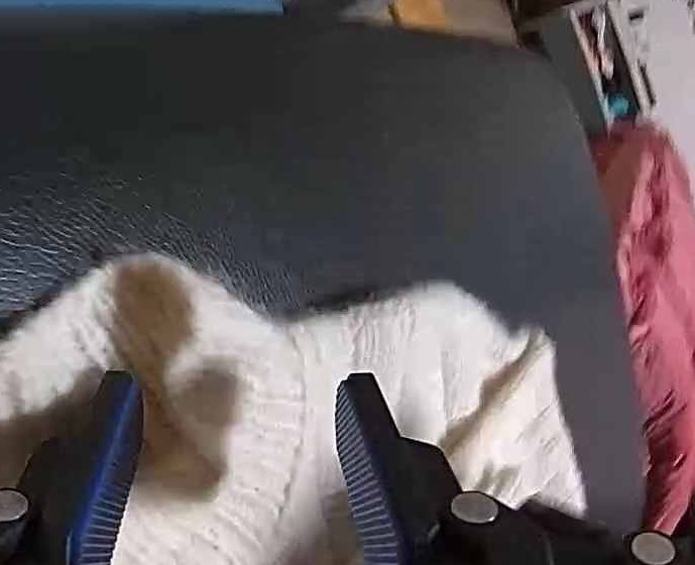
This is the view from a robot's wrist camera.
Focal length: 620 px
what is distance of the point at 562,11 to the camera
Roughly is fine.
94 inches

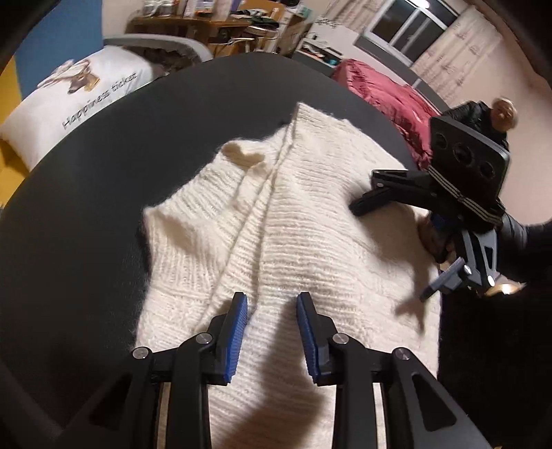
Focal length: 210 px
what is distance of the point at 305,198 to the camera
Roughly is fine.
7 inches

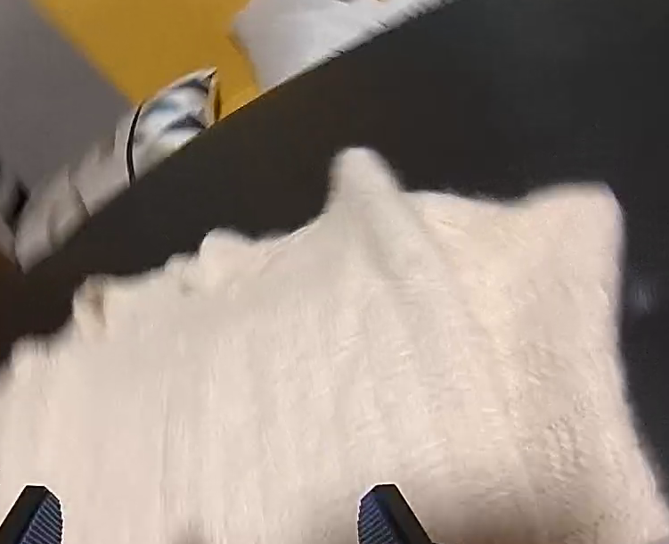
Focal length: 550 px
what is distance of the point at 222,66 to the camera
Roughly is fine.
39 inches

